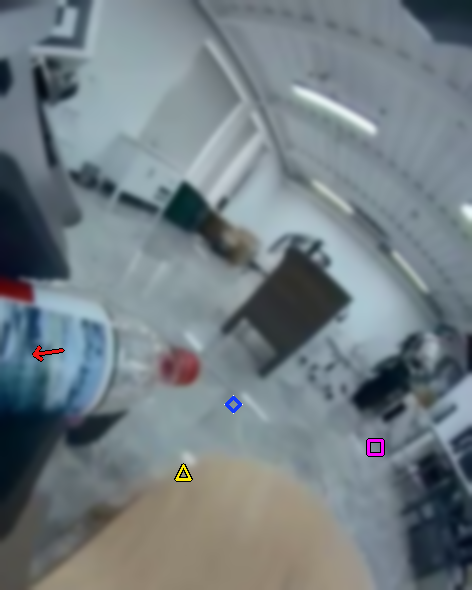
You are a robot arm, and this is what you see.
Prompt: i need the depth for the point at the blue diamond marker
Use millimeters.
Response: 1039

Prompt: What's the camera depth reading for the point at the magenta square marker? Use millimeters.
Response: 2417

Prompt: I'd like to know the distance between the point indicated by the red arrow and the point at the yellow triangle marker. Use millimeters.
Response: 175

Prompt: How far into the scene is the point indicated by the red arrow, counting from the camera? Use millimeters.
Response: 48

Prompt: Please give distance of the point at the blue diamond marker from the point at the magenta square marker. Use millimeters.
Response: 2644

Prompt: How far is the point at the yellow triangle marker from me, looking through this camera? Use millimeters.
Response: 156

